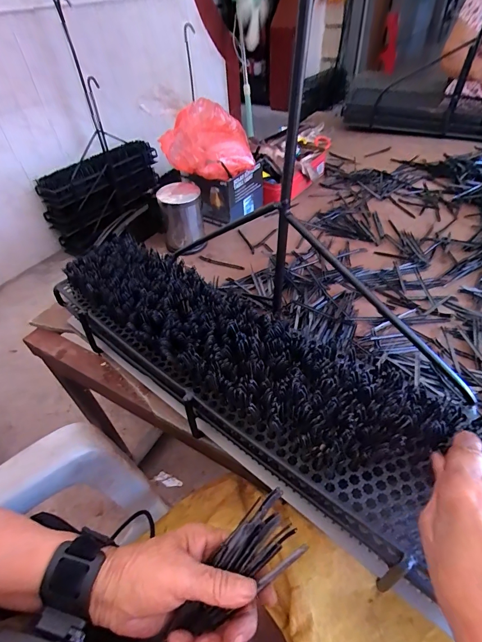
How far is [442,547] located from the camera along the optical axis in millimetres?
184

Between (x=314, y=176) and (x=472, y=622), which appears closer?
(x=472, y=622)

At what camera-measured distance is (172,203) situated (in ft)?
2.052

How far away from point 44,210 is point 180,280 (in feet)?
4.567

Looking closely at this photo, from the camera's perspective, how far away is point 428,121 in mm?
989

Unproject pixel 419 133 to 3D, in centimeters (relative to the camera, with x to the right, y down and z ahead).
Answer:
(51.7, -54.3, 100.0)

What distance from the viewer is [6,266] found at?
1509 millimetres

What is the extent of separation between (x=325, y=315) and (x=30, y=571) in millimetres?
434

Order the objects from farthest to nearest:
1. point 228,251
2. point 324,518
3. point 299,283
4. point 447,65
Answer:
1. point 447,65
2. point 228,251
3. point 299,283
4. point 324,518

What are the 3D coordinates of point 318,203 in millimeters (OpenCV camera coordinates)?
(185, -279, 821)

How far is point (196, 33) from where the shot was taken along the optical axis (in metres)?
1.598

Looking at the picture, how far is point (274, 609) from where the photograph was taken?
32.3cm

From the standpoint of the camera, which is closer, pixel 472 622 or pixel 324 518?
pixel 472 622

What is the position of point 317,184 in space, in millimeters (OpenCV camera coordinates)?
(195, -347, 881)

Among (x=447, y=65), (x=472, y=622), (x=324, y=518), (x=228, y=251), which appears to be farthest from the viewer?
(x=447, y=65)

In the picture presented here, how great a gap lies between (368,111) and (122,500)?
120.2cm

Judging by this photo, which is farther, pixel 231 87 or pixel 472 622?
pixel 231 87

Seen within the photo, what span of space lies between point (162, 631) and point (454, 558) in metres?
0.212

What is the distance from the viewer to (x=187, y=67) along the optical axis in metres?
1.599

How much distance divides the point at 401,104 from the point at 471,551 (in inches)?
46.19

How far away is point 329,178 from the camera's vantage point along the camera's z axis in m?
0.902

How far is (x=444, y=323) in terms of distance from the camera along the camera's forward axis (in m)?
0.531

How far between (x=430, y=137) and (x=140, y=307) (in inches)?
40.60
